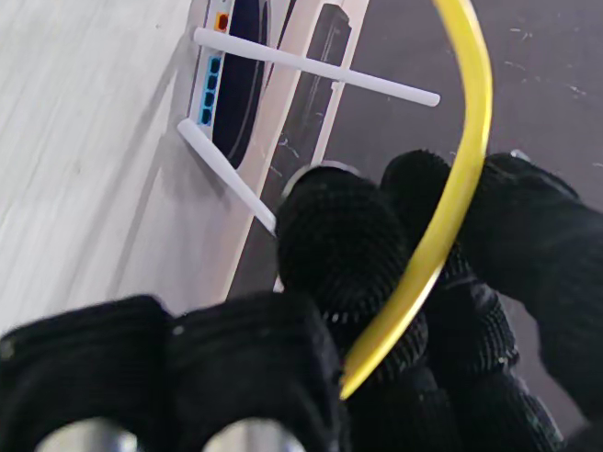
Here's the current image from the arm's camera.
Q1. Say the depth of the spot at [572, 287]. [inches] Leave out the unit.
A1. 2.4

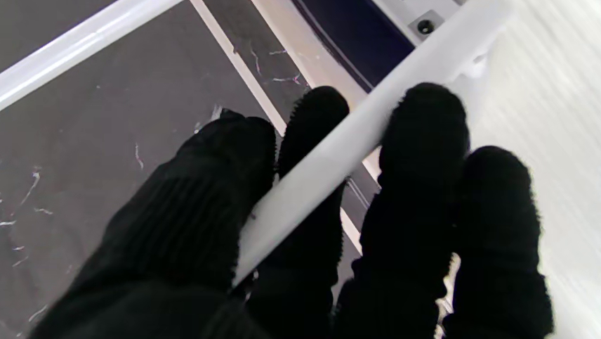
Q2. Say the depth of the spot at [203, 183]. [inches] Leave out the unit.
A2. 2.8

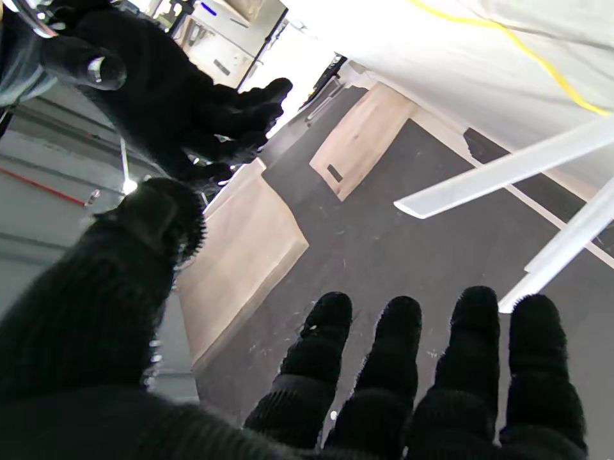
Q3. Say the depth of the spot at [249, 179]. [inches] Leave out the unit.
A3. 52.5

